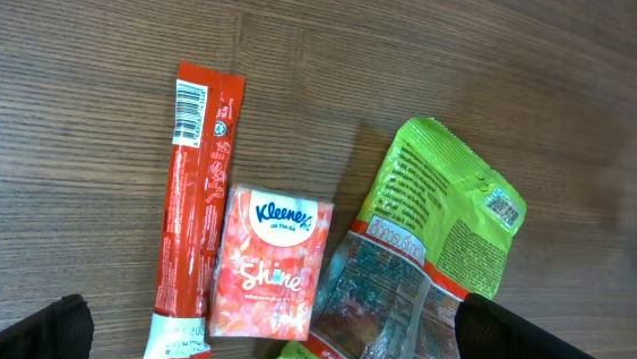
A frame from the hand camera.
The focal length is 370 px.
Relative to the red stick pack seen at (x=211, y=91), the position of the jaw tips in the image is lower.
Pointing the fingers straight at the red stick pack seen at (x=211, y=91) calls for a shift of 33 mm to the left and 32 mm up.
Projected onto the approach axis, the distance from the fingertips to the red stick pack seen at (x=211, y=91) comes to 119 mm.
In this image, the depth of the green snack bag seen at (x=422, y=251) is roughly 222 mm.
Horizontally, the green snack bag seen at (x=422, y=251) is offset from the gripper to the right.
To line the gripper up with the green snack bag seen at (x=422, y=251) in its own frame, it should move 89 mm to the right and 63 mm down.
